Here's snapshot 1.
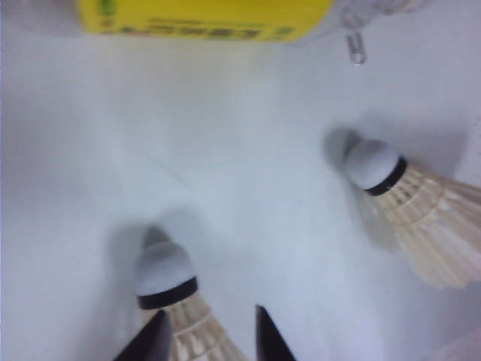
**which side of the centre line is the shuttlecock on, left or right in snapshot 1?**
right

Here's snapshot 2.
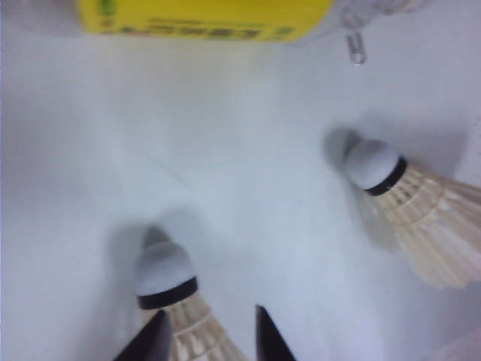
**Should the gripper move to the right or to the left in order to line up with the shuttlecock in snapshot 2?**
right

